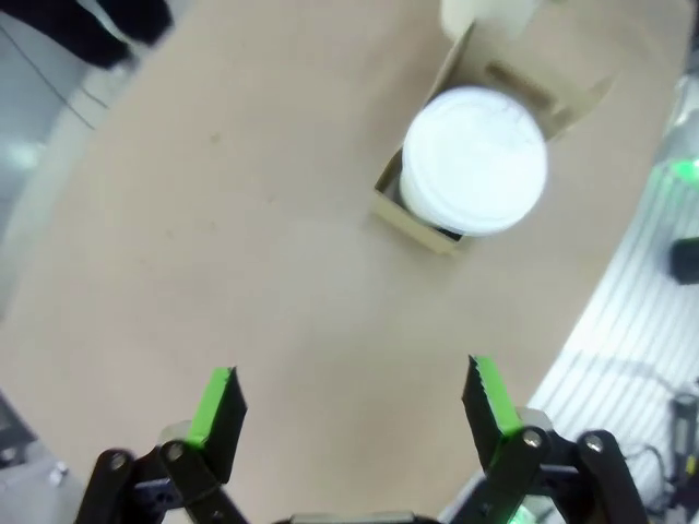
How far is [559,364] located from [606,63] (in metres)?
0.430

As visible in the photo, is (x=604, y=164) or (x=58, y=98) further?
(x=58, y=98)

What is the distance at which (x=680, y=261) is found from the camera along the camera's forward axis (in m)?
0.498

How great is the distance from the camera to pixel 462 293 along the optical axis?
15.50 inches

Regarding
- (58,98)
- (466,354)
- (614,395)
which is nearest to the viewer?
(466,354)

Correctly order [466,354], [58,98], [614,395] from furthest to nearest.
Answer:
[58,98] → [614,395] → [466,354]

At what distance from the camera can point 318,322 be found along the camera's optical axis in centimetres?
39.7

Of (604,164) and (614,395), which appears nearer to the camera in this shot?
(604,164)

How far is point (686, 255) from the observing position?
486mm

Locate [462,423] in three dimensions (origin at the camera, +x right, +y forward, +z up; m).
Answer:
(0.121, 0.388, -0.165)

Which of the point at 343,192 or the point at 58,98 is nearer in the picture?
the point at 343,192

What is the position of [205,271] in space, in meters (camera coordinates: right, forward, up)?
(-0.152, 0.403, -0.004)

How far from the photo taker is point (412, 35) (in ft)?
1.329

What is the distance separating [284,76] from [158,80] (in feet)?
0.537

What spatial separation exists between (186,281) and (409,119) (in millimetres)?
296

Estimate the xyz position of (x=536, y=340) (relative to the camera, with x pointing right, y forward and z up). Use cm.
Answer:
(20.2, 39.0, -7.8)

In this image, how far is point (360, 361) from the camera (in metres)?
0.394

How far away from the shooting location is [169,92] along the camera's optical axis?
41.2 centimetres

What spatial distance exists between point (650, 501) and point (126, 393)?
901 millimetres

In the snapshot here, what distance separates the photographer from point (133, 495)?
0.269 ft

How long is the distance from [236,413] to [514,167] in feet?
0.665

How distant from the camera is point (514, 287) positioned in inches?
15.45

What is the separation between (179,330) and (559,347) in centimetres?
41.7
